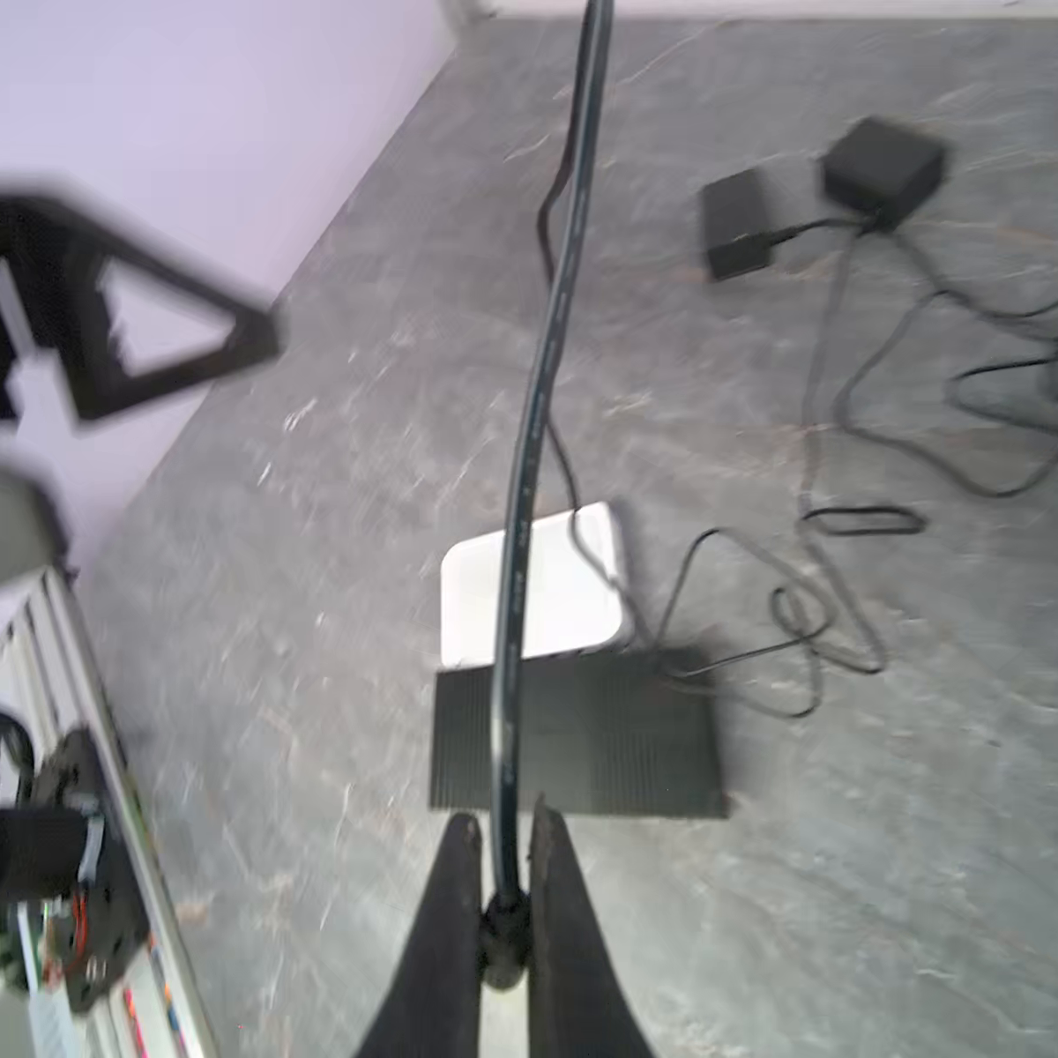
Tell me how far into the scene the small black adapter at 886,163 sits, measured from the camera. 0.302 m.
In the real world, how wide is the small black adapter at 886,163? 0.053 m.
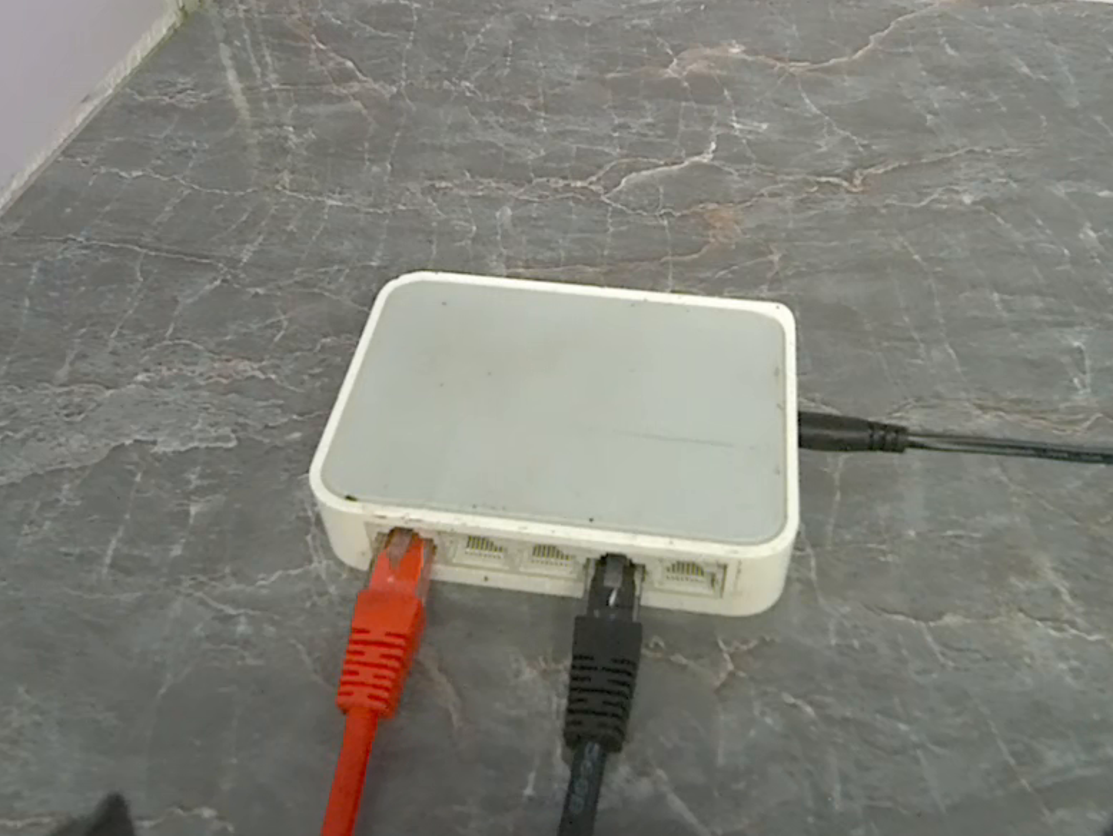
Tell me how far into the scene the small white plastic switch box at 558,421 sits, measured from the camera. 0.216 m.
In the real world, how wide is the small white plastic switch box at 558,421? 0.071 m.
